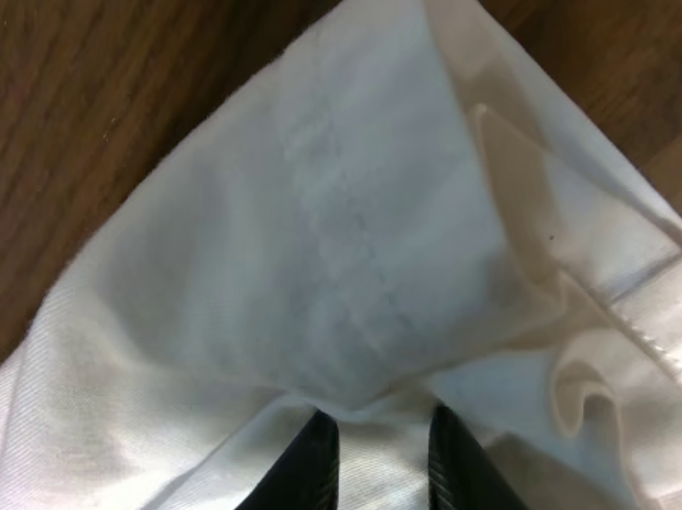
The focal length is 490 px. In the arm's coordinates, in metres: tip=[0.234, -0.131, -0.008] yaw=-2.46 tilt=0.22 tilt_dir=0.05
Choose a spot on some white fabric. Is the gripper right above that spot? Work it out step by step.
White fabric: at (397, 246)
Where the gripper would land: (383, 448)
Error right in the picture ≈ 0.003 m
Error up in the picture ≈ 0.042 m
Picture right, in the arm's axes = (cos(yaw), sin(yaw)) = (cos(-2.46), sin(-2.46)) = (-0.777, -0.630)
Picture up, in the arm's axes = (-sin(yaw), cos(yaw)) = (0.630, -0.777)
Move = error right × picture right + error up × picture up = 0.003 × (-0.777, -0.630) + 0.042 × (0.630, -0.777) = (0.024, -0.035) m
Target = tip + move = (0.234, -0.131) + (0.024, -0.035) = (0.258, -0.166) m
Distance to move = √(0.024² + (-0.035)²) = 0.042 m
Lined up (within 0.02 m)? 0.042 ≥ 0.02, so no
